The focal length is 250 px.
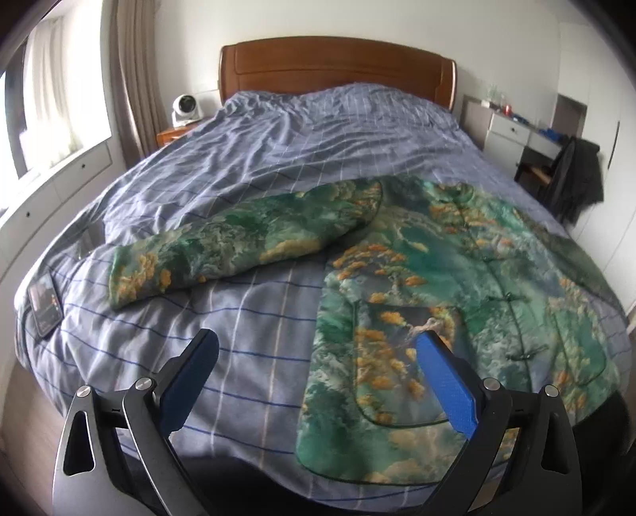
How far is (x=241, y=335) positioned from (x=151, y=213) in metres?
0.380

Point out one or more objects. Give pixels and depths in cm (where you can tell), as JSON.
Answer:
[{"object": "blue checked duvet", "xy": [298, 135], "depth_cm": 86.4}, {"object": "phone", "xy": [45, 304]}, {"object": "wooden headboard", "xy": [338, 68], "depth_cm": 134.5}, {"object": "small fan", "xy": [186, 107], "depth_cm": 153.4}]

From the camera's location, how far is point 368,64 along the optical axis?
131.2 centimetres

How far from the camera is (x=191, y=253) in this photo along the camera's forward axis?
31.1cm

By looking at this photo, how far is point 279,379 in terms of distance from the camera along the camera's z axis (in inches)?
8.99

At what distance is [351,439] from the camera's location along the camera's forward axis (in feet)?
0.554

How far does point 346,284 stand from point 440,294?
125 mm

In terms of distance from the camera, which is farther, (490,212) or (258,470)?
(490,212)

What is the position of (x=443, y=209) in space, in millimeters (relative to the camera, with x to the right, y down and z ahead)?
(269, -114, 463)

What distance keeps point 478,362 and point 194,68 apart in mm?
2462

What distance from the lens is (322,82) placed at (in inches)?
55.89

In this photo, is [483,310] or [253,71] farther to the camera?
[253,71]

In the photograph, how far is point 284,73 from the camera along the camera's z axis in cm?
138.5

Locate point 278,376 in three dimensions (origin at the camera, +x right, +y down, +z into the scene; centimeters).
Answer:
(-3.9, 11.6, 23.1)

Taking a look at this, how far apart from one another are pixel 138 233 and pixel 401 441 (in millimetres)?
527

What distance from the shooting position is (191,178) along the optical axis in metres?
0.558

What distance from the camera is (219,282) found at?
311 mm

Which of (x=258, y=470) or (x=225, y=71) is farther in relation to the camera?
(x=225, y=71)
